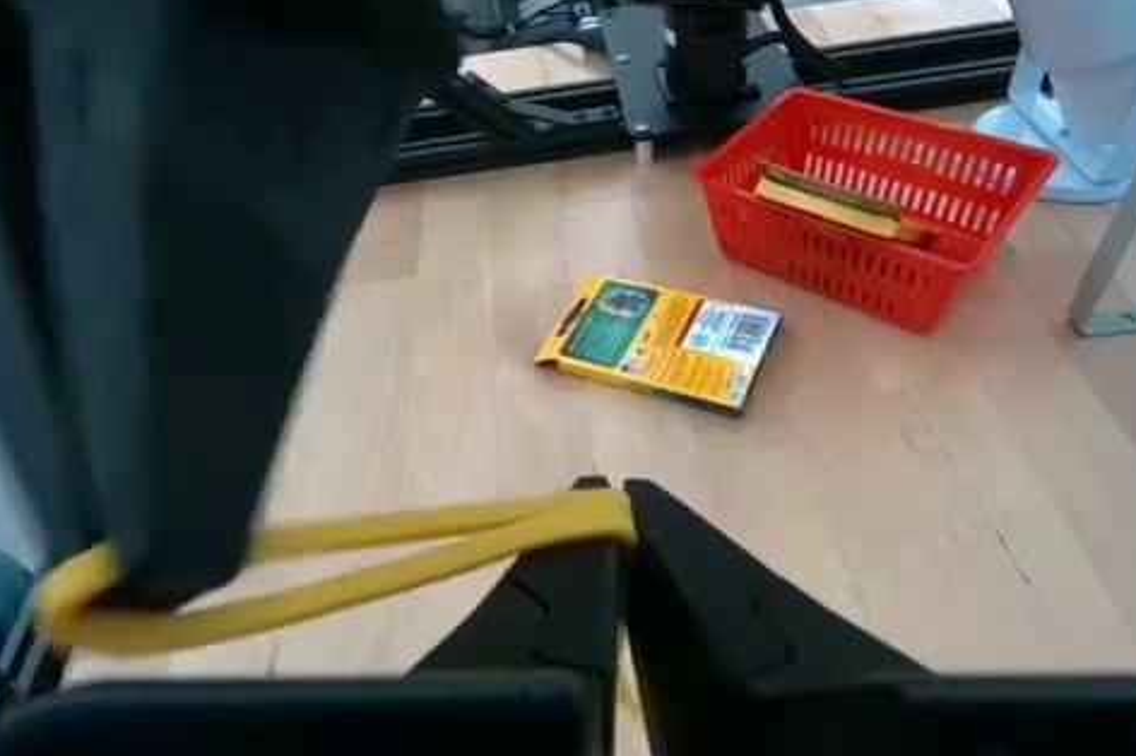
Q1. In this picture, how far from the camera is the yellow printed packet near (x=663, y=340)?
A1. 40.4 centimetres

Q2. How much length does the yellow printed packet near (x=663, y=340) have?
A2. 11.0 centimetres

